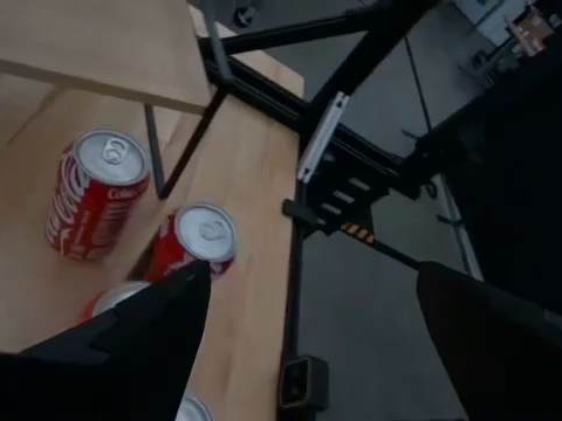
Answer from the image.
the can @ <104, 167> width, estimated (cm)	6
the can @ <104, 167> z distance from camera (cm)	28
